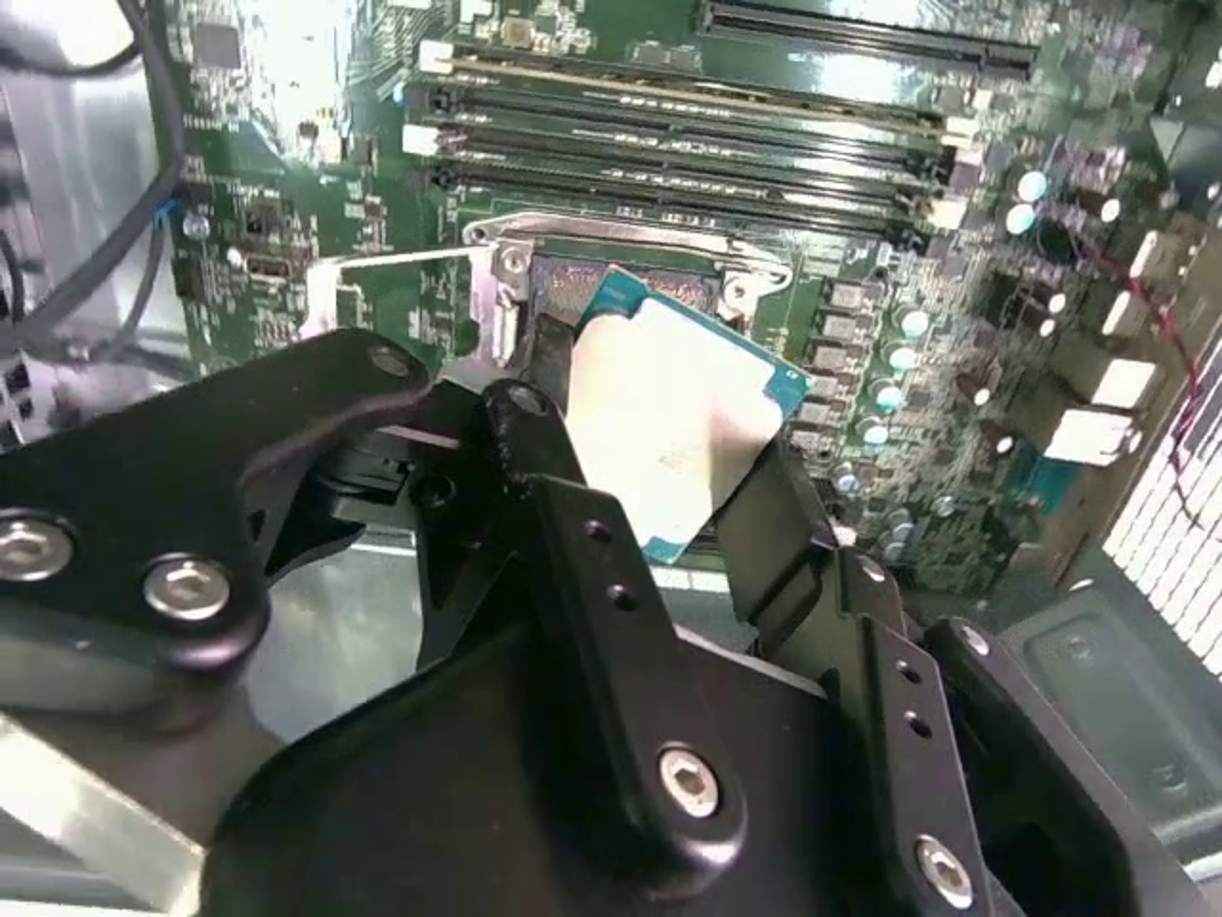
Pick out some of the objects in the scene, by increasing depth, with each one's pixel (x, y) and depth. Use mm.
black cable: [73, 291]; 190 mm
green computer motherboard: [904, 203]; 219 mm
red wire: [1163, 318]; 225 mm
black cable: [125, 337]; 270 mm
black cable: [178, 369]; 276 mm

